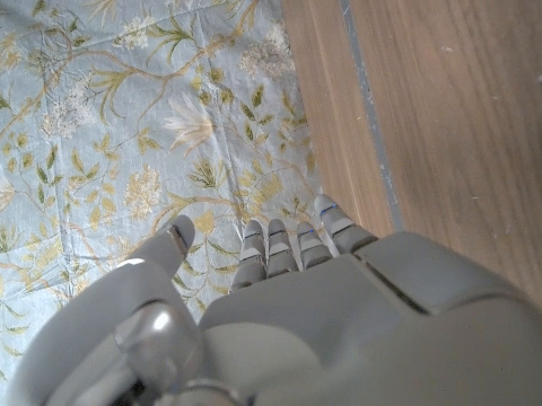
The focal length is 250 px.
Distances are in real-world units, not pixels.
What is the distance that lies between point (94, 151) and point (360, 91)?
47.5 cm

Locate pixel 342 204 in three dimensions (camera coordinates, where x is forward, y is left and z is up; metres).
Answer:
(0.412, -0.110, -0.003)

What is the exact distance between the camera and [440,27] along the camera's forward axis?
0.539 feet

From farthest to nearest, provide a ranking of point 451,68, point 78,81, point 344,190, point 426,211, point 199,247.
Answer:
point 78,81, point 199,247, point 344,190, point 426,211, point 451,68

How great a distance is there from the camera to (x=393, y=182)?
0.25 metres

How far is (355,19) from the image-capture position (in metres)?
0.26

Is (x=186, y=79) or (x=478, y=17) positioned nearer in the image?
(x=478, y=17)

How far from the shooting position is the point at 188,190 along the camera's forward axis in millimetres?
454

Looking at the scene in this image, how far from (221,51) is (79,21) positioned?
34.2 cm

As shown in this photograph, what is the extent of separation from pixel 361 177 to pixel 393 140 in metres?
0.08

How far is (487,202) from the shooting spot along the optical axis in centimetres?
15.8

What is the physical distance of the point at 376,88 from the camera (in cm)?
24.8

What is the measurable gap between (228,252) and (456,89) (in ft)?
1.22

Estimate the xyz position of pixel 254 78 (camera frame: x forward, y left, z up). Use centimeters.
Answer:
(51.6, 3.7, 23.3)

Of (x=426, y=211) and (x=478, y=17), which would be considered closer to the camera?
(x=478, y=17)

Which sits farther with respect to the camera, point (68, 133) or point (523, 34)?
point (68, 133)

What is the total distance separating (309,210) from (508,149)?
14.52 inches

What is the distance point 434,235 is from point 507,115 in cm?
9.6

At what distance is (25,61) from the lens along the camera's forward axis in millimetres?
512

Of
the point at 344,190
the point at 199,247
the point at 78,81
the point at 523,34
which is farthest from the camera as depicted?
the point at 78,81

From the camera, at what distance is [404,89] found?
0.684ft

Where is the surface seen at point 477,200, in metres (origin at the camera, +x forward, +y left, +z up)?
(0.164, -0.121, 0.001)

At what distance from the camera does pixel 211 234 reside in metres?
0.45
